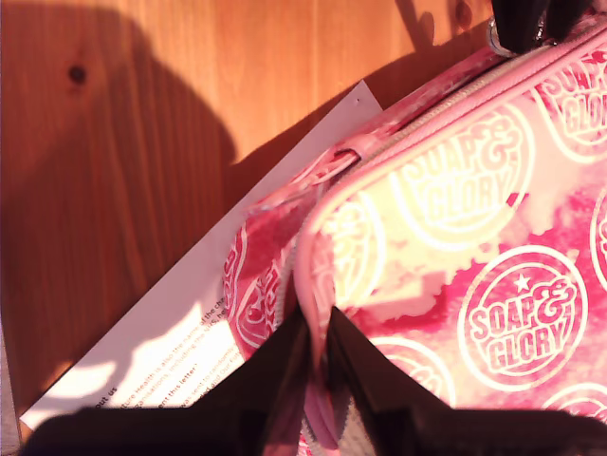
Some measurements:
Input: How far away from the viewer does the spot at (224, 46) sit?
a) 112 mm
b) 179 mm
Output: b
Input: At what distance from the camera does the spot at (165, 26) appear?
a) 333 mm
b) 237 mm
c) 168 mm
d) 468 mm
Output: c
Input: Out of the spot at (14, 51) and the spot at (224, 85), which one is the farther away?
a) the spot at (14, 51)
b) the spot at (224, 85)
Output: b
Input: What's nearer the camera in this picture, the spot at (281, 47) or the spot at (54, 196)?
a) the spot at (281, 47)
b) the spot at (54, 196)
Output: b
Input: Give the 3D distance separating the spot at (281, 47) and the spot at (54, 196).
a) 234 mm
b) 25 mm
c) 111 mm
d) 52 mm
Output: c
